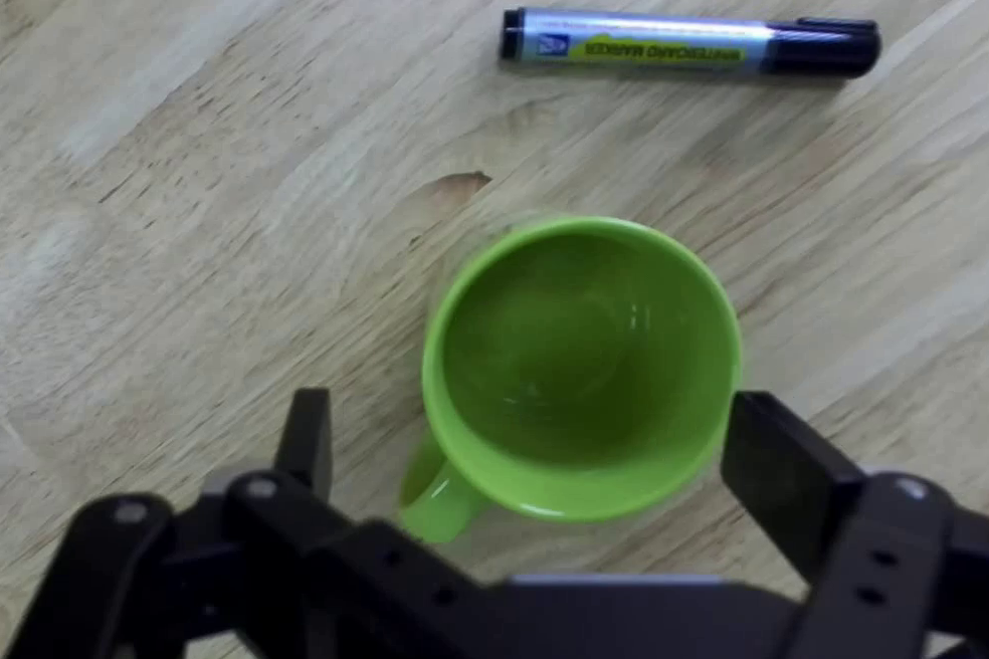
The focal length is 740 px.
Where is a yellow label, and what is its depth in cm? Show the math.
Position in the image: (657, 52)
Endpoints: (572, 46), (746, 57)
Size in pixels = √((746 - 572)² + (57 - 46)²) = 174 px
Physical size ≈ 6.0 cm
Depth = focal length × physical size / size in pixels = 740 × 6.0 / 174 = 25.5 cm
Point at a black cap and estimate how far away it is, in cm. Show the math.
Position in the image: (823, 46)
Endpoints: (769, 44), (880, 50)
Size in pixels = √((880 - 769)² + (50 - 44)²) = 111 px
Physical size ≈ 3.7 cm
Depth = focal length × physical size / size in pixels = 740 × 3.7 / 111 = 24.7 cm
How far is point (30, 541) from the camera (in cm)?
32.8
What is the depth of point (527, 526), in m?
0.31
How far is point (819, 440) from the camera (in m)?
0.13
